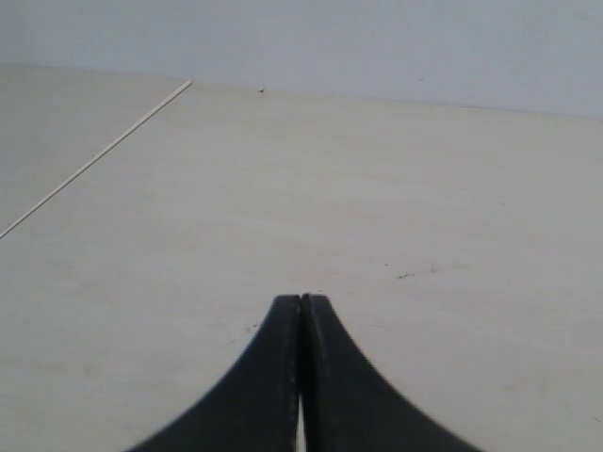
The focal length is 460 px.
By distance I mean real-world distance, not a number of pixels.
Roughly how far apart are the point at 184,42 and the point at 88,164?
0.259 m

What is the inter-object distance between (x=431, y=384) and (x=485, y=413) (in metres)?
0.034

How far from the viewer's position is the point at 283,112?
626 millimetres

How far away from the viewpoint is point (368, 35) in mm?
603

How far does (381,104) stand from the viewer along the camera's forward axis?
0.639m

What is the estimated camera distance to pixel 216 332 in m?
0.329

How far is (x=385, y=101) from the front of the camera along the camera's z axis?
0.648 metres

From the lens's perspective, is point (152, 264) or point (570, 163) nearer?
point (152, 264)

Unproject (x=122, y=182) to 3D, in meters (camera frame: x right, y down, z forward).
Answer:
(-0.187, -0.024, 0.492)

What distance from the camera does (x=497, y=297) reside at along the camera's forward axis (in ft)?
1.150

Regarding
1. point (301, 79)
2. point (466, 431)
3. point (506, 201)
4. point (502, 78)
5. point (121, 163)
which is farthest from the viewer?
point (301, 79)

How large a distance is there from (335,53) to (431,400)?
18.67 inches

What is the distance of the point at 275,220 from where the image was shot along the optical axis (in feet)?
1.420

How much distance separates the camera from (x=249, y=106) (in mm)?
642

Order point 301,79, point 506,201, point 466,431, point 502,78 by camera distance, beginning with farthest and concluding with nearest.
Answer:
point 301,79, point 502,78, point 506,201, point 466,431

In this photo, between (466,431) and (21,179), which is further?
(21,179)

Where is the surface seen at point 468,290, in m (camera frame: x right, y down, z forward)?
(0.129, 0.065, 0.357)

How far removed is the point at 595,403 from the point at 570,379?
0.73 inches

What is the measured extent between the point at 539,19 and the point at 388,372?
0.455 metres

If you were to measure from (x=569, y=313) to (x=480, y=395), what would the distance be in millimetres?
105

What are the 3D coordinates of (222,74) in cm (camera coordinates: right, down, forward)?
(-11.5, -19.5, 69.7)

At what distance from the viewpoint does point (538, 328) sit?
0.327m

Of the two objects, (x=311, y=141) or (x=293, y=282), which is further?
(x=311, y=141)
